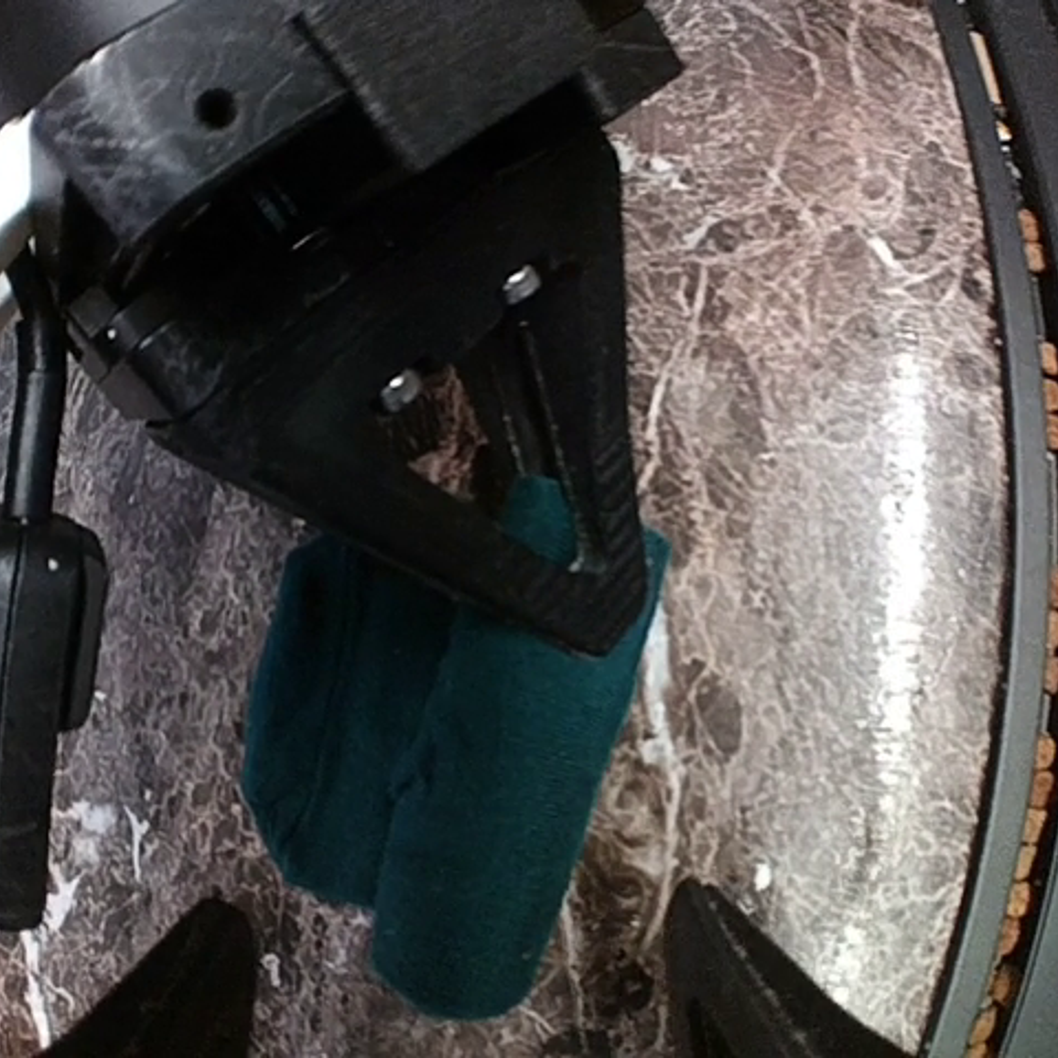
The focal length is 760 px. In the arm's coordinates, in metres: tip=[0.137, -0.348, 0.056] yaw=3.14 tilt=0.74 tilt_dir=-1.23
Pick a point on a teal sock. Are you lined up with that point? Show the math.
Teal sock: pixel (508, 761)
Spot straight below the gripper: (494, 896)
Error right in the picture ≈ 0.003 m
Error up in the picture ≈ 0.021 m
Picture right, in the arm's axes = (cos(yaw), sin(yaw)) = (cos(3.14), sin(3.14)) = (-1.000, 0.002)
Picture up, in the arm's axes = (-sin(yaw), cos(yaw)) = (-0.002, -1.000)
Move = error right * picture right + error up * picture up = 0.003 * (-1.000, 0.002) + 0.021 * (-0.002, -1.000) = (-0.003, -0.021) m
Target = tip + move = (0.137, -0.348) + (-0.003, -0.021) = (0.134, -0.369) m
Distance to move = sqrt((-0.003)^2 + (-0.021)^2) = 0.021 m
Lined up (within 0.02 m)? 0.021 >= 0.02, so no
